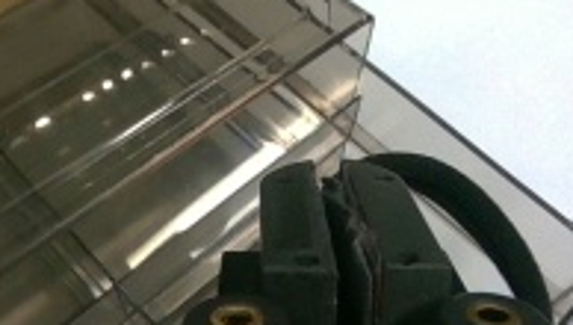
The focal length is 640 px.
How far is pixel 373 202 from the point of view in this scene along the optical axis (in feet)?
0.309

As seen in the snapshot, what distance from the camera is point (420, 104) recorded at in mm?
268

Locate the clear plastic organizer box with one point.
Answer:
(87, 107)

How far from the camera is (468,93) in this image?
0.280 metres

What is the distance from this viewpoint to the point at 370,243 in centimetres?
8.5

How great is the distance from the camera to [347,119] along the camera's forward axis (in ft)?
0.530

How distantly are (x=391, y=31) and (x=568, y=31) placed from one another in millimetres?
84

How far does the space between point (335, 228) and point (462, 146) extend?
0.574ft

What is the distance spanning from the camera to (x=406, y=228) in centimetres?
8.7

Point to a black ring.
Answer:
(468, 208)

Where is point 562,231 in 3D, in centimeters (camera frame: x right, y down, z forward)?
(10.2, 2.6, 23.9)

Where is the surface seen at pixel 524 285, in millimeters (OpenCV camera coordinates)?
(41, 21, 111)

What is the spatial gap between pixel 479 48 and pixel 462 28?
0.014 metres

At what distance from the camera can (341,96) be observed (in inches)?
6.19

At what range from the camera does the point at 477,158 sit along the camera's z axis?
25.8 centimetres
